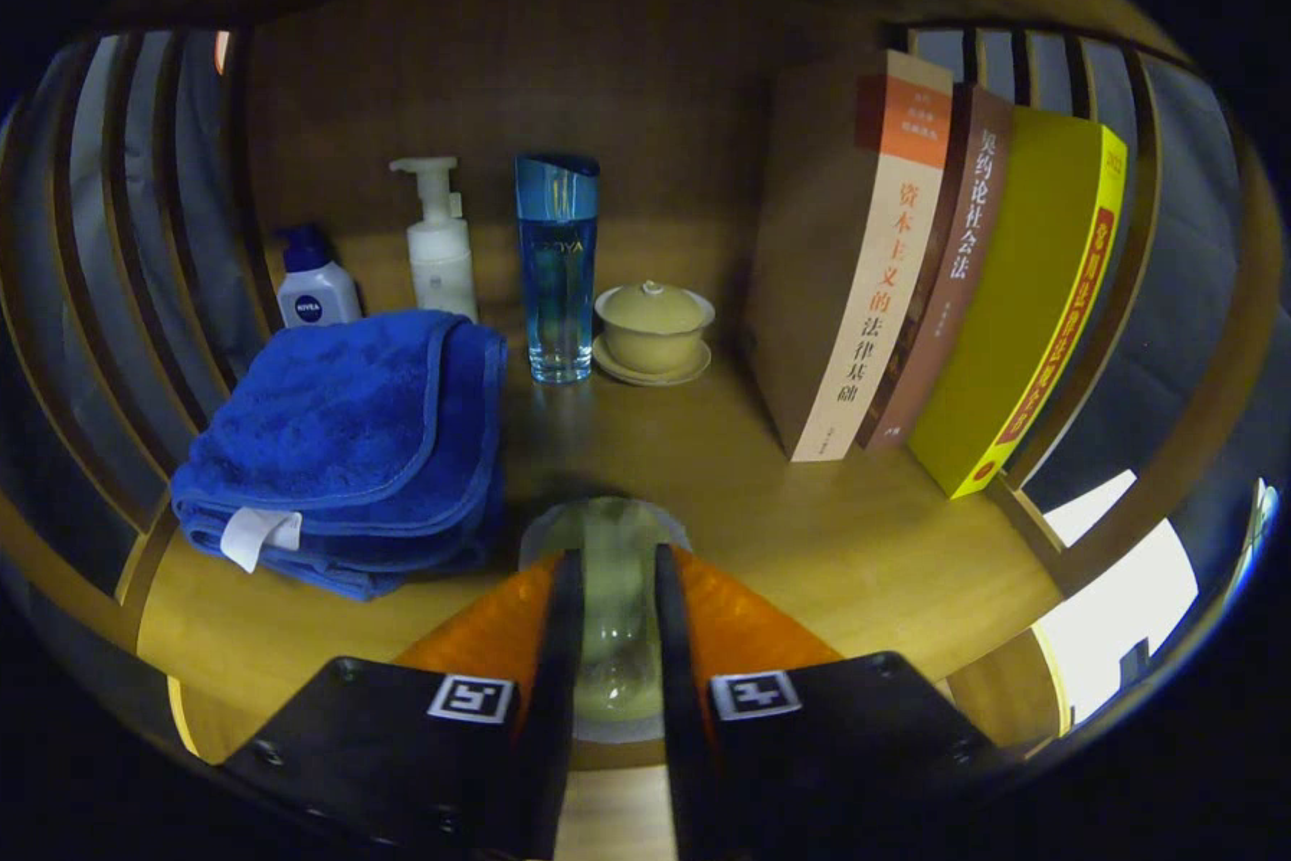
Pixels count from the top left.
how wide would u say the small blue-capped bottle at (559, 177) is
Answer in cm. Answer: 4.8 centimeters
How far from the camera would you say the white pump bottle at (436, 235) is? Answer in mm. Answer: 292 millimeters
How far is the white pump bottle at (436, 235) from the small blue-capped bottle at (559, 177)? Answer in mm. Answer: 99 millimeters
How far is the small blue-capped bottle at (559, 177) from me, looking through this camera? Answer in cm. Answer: 25.3 centimeters
